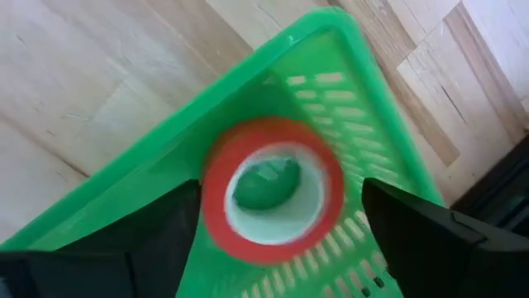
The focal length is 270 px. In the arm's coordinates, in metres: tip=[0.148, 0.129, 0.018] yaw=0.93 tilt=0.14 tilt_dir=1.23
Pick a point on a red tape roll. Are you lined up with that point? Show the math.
Red tape roll: pixel (273, 190)
Going straight down, the gripper lands at: (277, 169)
Offset right in the image ~ -0.002 m
Offset up in the image ~ -0.012 m
Image right, in the arm's axes = (cos(yaw), sin(yaw)) = (cos(0.93), sin(0.93)) = (0.598, 0.802)
Image up, in the arm's axes = (-sin(yaw), cos(yaw)) = (-0.802, 0.598)
Move = offset right * image right + offset up * image up = -0.002 * (0.598, 0.802) + (-0.012) * (-0.802, 0.598) = (0.008, -0.009) m
Target = tip + move = (0.148, 0.129) + (0.008, -0.009) = (0.156, 0.120) m
Distance to move = sqrt(0.008**2 + (-0.009)**2) = 0.012 m
Lined up (within 0.02 m)? 0.012 < 0.02, so yes
